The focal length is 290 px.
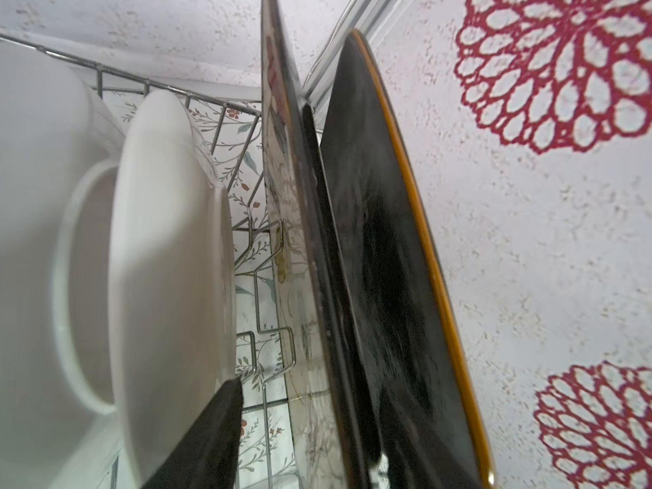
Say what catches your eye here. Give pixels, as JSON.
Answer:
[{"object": "black plate", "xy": [385, 250]}]

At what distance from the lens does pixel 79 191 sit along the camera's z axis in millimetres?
107

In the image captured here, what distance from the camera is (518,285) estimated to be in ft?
1.082

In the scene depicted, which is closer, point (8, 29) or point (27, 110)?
point (27, 110)

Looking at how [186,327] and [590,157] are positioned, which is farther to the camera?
[590,157]

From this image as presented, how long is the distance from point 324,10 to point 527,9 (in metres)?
0.226

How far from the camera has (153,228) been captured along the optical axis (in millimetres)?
89

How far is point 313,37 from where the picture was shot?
15.43 inches

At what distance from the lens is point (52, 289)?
93 mm

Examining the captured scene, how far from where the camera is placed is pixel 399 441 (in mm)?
76

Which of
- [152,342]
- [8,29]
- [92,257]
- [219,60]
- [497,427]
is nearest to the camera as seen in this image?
[152,342]

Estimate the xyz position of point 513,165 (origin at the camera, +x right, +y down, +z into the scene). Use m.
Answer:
(0.197, -0.078, 0.308)

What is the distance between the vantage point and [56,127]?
106 millimetres

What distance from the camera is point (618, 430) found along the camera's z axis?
294mm

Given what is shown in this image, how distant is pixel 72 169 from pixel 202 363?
0.088 meters

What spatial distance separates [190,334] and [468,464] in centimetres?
10.0

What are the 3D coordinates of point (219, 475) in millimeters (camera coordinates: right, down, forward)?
(-29, 58, 78)

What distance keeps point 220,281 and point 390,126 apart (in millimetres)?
96
